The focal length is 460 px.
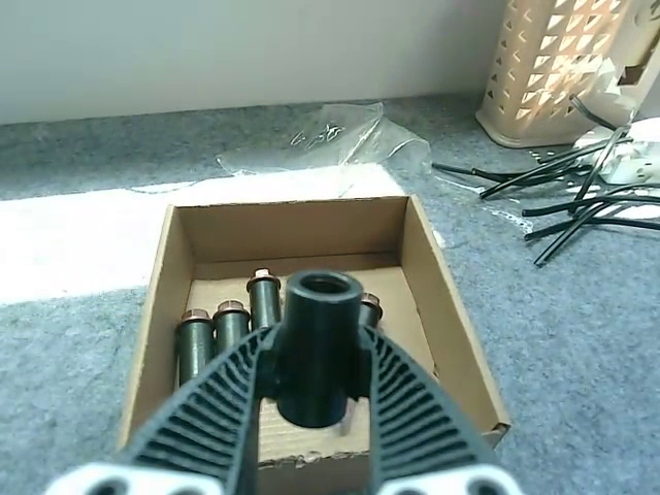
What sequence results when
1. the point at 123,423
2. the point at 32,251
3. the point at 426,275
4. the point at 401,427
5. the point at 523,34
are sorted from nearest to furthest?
the point at 401,427
the point at 123,423
the point at 426,275
the point at 32,251
the point at 523,34

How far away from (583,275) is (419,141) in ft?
0.493

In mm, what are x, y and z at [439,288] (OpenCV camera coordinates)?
(53, 22, 250)

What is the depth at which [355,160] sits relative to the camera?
376 millimetres

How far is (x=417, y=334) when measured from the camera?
0.907ft

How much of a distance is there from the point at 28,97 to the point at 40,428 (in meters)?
0.318

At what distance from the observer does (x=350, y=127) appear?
1.284 ft

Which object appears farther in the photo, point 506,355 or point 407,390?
point 506,355

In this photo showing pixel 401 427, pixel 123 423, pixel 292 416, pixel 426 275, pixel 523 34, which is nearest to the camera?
pixel 401 427

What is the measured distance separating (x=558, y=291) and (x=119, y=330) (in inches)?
10.90

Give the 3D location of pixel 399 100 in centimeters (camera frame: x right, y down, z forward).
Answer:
(6.1, -15.8, 49.8)

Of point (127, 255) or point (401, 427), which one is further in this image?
point (127, 255)

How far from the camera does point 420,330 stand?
10.98 inches

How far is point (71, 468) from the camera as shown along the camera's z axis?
21.3cm

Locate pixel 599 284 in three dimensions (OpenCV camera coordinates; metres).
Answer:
(0.176, 0.024, 0.319)

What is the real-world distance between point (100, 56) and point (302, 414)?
0.407 metres

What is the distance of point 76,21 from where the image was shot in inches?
15.03

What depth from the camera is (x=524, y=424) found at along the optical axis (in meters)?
0.242

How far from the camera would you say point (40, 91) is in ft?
1.349

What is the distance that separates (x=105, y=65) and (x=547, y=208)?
1.287ft

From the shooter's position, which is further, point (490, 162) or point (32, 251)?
point (490, 162)

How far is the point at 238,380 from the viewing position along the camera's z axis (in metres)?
0.100

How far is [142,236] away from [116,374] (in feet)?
0.359
